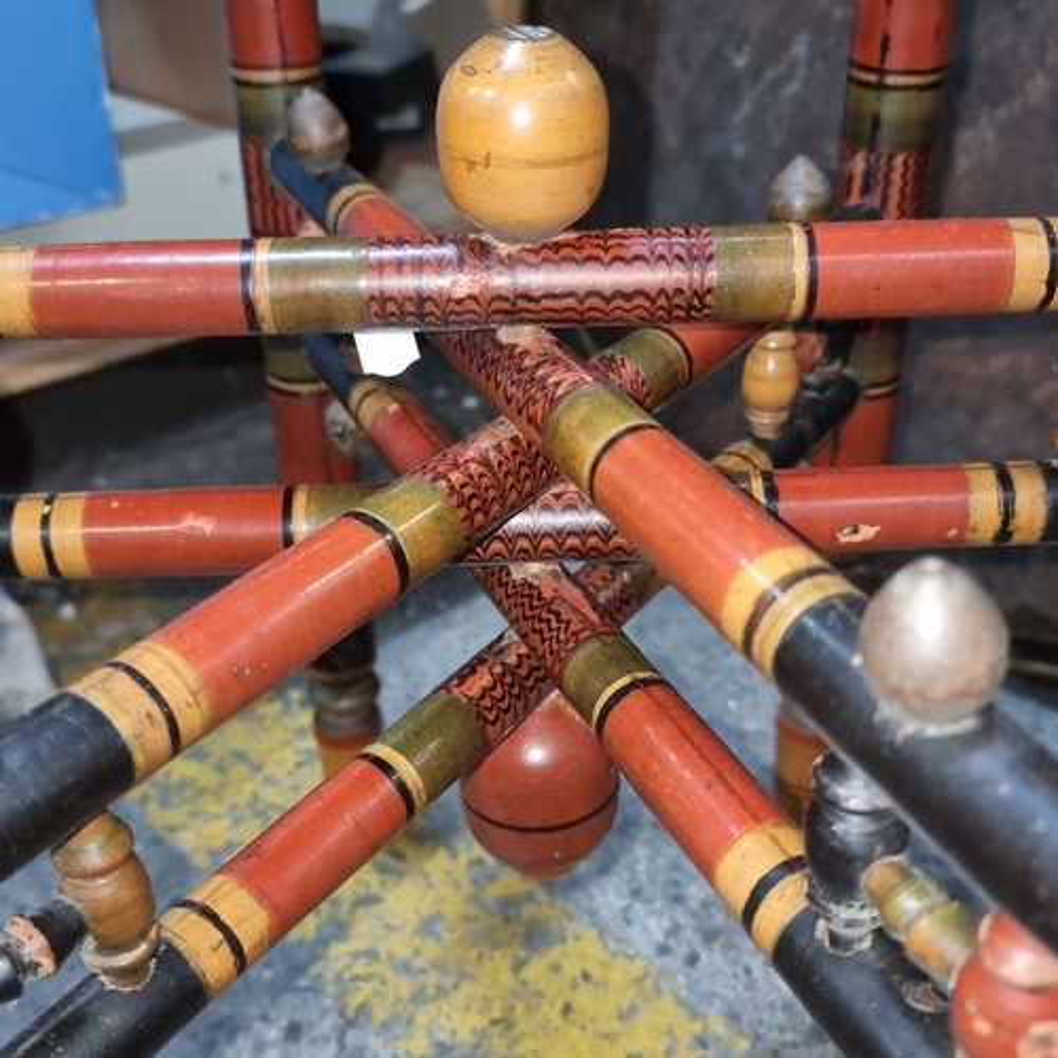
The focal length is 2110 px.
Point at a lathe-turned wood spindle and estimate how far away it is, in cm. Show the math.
Location: (111, 900)
Edges: (89, 822), (134, 987)
Size in the image = sqrt((134 - 89)^2 + (987 - 822)^2) = 171 px
True size: about 4.0 cm
Depth = focal length * true size / size in the image = 2110 * 4.0 / 171 = 49.4 cm
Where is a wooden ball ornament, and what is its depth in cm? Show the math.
Location: (523, 134)
Edges: (521, 26), (525, 242)
Size in the image = sqrt((525 - 521)^2 + (242 - 26)^2) = 216 px
True size: about 5.5 cm
Depth = focal length * true size / size in the image = 2110 * 5.5 / 216 = 53.7 cm
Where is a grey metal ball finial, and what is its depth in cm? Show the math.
Location: (934, 644)
Edges: (917, 561), (951, 722)
Size in the image = sqrt((951 - 917)^2 + (722 - 561)^2) = 165 px
True size: about 3.2 cm
Depth = focal length * true size / size in the image = 2110 * 3.2 / 165 = 40.9 cm
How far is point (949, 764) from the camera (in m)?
0.41
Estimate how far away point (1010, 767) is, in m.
0.41
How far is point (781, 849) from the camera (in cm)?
51.3
